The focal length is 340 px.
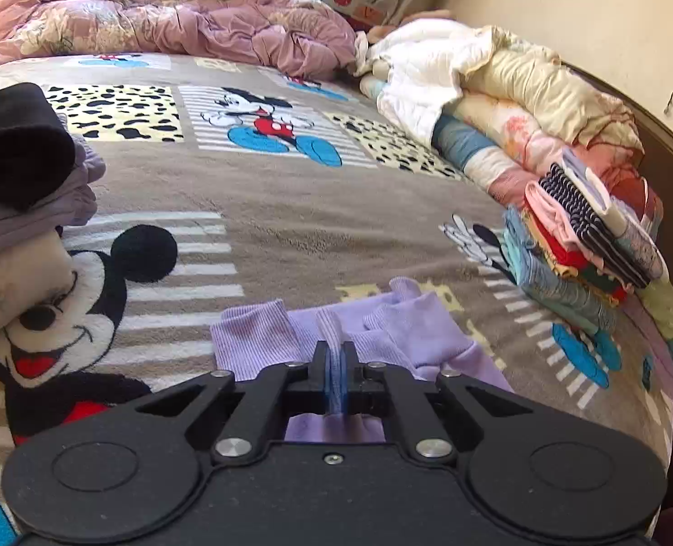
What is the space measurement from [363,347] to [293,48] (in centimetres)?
114.2

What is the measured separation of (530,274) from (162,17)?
119.7 cm

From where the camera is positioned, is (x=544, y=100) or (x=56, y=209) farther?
(x=544, y=100)

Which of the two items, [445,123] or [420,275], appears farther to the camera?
[445,123]

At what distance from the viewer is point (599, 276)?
391 mm

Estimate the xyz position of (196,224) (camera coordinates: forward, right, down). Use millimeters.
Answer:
(280, -123, -43)

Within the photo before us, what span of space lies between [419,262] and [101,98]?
58.8 cm

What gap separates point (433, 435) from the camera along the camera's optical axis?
0.064 metres

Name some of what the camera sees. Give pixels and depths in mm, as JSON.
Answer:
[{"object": "Mickey Mouse blanket", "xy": [286, 205], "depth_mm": 355}, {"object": "lilac sweatshirt-like garment", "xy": [406, 323], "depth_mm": 248}, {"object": "pink duvet", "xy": [196, 28], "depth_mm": 807}]

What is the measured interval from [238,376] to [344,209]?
0.262 m

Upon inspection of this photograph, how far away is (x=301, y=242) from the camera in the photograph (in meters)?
0.318

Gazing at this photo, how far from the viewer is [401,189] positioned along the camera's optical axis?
527 millimetres

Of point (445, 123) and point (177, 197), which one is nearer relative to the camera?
point (177, 197)

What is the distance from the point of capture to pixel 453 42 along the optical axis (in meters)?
0.778

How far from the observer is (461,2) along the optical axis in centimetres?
128.3

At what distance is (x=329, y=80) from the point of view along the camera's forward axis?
3.618 ft

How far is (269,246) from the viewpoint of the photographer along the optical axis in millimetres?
296

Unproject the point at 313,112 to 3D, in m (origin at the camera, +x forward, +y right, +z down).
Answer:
(0.701, -0.052, -0.360)
